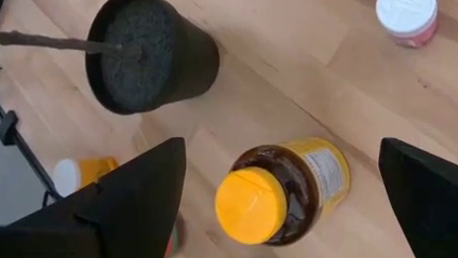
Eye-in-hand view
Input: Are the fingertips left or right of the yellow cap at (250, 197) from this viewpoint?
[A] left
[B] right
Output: [B]
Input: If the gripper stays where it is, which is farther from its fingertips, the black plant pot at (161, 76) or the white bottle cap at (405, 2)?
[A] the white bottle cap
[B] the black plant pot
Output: [B]
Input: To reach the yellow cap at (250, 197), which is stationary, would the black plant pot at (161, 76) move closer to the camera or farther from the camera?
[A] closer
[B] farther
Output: [A]
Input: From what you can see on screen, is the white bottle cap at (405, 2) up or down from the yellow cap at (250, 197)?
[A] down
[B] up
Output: [B]
